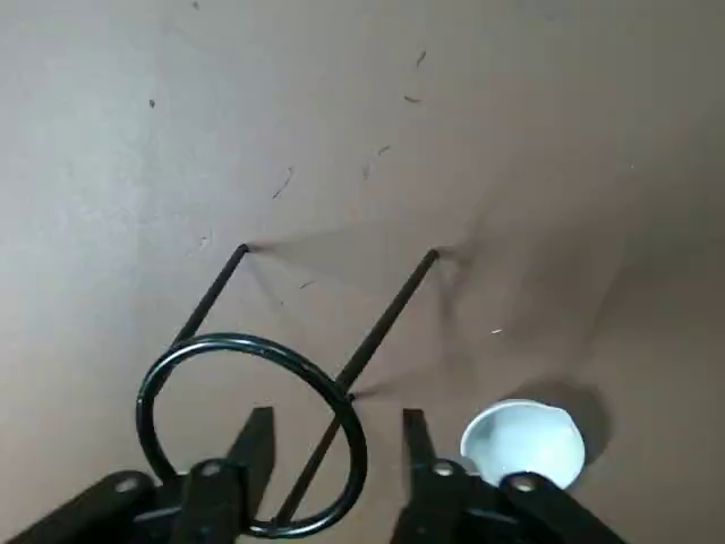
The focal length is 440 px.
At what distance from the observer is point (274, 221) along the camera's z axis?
0.249m

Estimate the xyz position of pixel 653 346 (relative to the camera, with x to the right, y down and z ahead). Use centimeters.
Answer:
(15.4, 3.8, 23.1)

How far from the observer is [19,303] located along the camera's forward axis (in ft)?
1.002

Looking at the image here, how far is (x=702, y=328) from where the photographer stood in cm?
22.3

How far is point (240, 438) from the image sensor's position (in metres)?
0.125

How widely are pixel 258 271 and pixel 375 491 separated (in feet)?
0.558

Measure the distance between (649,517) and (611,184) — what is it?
207 millimetres

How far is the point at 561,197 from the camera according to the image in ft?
0.710

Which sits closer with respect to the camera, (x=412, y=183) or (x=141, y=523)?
(x=141, y=523)

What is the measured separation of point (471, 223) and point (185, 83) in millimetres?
170

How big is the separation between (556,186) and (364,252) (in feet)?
0.342

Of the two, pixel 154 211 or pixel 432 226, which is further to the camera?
pixel 154 211

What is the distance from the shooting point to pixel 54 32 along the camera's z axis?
0.238 metres

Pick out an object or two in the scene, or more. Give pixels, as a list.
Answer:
- wire tripod (354, 367)

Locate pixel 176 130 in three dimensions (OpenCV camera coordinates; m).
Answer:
(-0.105, -0.080, 0.243)

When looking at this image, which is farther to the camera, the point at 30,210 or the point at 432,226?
the point at 30,210

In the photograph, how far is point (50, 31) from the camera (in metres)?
0.239

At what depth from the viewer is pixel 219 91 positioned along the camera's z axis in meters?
0.232
